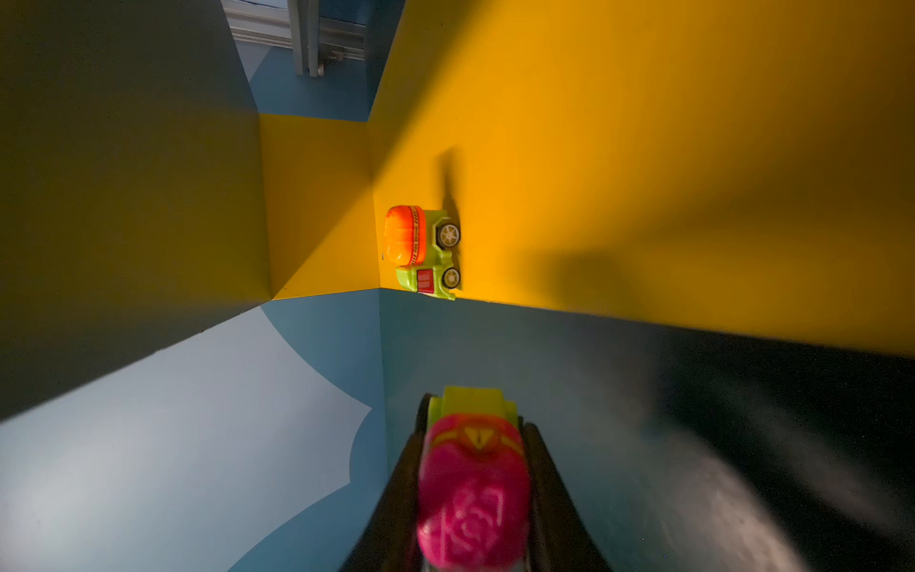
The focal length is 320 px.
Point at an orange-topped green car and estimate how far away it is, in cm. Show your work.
Location: (421, 233)
Edges: (382, 249), (452, 254)
Size in the image = √((452 - 382)² + (254 - 249)²) = 70 px
True size ≈ 3.7 cm
Depth = focal length · true size / size in the image = 320 · 3.7 / 70 = 16.9 cm
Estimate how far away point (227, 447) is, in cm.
48.7
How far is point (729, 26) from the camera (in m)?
0.05
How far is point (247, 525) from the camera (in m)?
0.51
